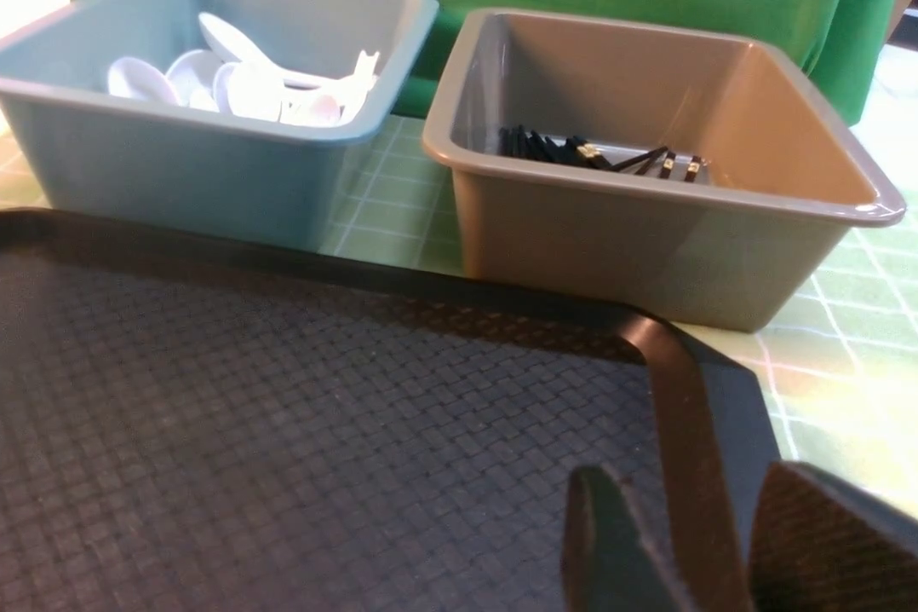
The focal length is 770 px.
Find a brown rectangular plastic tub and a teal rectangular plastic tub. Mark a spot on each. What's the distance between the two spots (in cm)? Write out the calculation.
Brown rectangular plastic tub: pixel (701, 252), depth ~ 35.0 cm
Teal rectangular plastic tub: pixel (179, 167), depth ~ 38.0 cm
Gap across the image ~ 24.9 cm
Depth gap = 38.0 - 35.0 = 3.0 cm
Straight-line distance = sqrt(gap across the image**2 + depth gap**2) = sqrt(24.9**2 + 3.0**2) = 25.1 cm
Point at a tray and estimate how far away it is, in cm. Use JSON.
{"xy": [186, 423], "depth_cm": 31.4}
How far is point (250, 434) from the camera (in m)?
0.308
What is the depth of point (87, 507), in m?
0.278
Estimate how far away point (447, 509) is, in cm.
28.0
